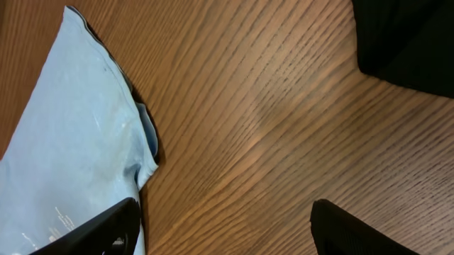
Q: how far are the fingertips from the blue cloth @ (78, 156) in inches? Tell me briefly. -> 12.0 in away.
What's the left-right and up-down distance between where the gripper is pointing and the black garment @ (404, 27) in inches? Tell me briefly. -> Jog 4.8 in right and 2.7 in up.
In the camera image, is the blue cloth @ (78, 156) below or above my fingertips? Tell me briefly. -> The blue cloth @ (78, 156) appears above the fingertips in the camera image.
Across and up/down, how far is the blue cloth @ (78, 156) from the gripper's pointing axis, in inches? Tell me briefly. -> Move 8.1 in left and 4.0 in down.
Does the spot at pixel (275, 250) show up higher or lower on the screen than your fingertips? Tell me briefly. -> The spot at pixel (275, 250) is lower in the picture.
